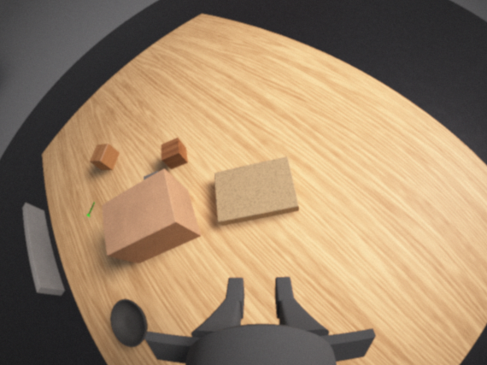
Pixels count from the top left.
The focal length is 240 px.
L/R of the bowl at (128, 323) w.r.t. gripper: Left
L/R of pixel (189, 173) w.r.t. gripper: Left
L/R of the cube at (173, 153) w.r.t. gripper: Left
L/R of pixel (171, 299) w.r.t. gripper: Left
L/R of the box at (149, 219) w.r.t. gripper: Left
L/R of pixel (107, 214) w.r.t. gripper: Left
